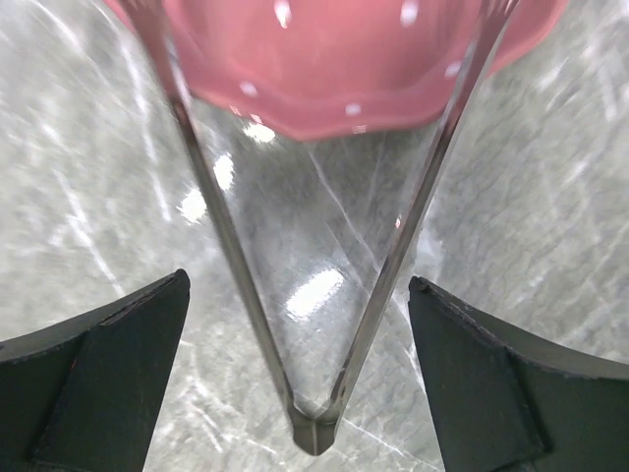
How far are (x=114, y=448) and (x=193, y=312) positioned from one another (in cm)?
11.4

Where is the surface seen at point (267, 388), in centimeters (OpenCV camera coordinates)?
(-2.6, 8.7, 22.3)

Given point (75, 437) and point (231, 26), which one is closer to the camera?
point (75, 437)

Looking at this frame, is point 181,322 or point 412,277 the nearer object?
point 181,322

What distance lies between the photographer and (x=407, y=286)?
0.201 meters

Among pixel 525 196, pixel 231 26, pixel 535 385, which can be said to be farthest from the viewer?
pixel 525 196

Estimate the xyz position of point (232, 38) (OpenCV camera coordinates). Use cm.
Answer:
(-3.3, -8.2, 15.6)

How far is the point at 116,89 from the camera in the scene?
0.567ft

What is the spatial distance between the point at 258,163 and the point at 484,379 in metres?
0.134

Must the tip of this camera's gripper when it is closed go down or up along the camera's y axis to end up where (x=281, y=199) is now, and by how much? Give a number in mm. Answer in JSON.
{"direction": "up", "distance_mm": 37}

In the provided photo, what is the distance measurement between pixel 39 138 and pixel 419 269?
196 millimetres

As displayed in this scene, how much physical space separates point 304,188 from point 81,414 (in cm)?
12.9

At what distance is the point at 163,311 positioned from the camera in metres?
0.125

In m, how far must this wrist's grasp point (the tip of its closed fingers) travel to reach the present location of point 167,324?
0.049

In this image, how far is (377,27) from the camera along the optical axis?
0.155 m

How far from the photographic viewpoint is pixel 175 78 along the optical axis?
14.8 centimetres

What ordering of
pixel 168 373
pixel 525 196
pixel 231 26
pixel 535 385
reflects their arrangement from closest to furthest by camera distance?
pixel 535 385 → pixel 168 373 → pixel 231 26 → pixel 525 196

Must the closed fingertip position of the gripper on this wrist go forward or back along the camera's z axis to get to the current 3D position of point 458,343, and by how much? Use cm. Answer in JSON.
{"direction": "back", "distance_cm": 4.8}

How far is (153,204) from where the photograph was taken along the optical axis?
0.189 metres

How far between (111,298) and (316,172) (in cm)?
13.0

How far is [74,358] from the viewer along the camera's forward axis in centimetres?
7.9

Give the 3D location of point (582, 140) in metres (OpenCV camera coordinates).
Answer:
(0.125, -0.046, 0.176)

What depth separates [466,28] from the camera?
153 mm

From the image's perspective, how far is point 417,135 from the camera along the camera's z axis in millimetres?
177

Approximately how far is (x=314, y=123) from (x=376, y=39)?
43mm

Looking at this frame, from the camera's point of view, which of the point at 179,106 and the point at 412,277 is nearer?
the point at 179,106

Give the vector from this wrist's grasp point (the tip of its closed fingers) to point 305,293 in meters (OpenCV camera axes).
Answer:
(0.002, 0.011, 0.054)
